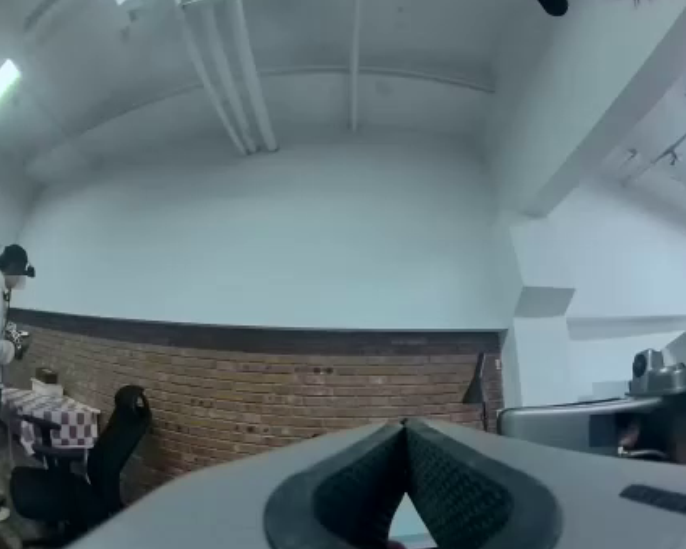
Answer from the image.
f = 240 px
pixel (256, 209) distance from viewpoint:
1.66m
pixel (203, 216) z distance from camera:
1.69m
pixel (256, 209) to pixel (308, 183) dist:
0.39m
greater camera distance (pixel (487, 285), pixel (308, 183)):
Pixel (308, 183)
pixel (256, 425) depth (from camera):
1.26m
